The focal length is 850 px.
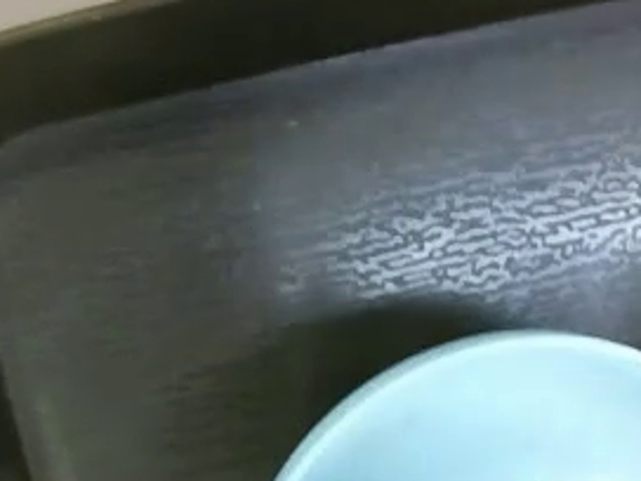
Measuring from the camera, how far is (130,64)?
184mm

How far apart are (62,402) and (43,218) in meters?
0.044

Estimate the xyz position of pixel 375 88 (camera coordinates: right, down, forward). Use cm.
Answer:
(1.3, -3.6, 20.1)

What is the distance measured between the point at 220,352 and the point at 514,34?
0.107 m

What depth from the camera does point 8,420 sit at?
19.0 cm

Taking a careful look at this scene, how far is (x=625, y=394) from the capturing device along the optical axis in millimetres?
184

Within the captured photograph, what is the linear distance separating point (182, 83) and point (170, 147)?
0.59 inches

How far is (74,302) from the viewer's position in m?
0.191

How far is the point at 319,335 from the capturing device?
203 millimetres

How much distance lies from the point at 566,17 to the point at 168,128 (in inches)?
4.13

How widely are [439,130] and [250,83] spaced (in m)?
0.047

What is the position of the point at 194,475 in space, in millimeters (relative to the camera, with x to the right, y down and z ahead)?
(-30, 57, 200)

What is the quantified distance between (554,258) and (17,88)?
137 mm

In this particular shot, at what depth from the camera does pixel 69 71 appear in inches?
7.12

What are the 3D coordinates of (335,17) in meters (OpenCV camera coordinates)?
(0.004, -0.051, 0.190)

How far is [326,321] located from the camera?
203 mm

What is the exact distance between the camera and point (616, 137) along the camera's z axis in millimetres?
215

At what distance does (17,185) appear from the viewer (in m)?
0.186
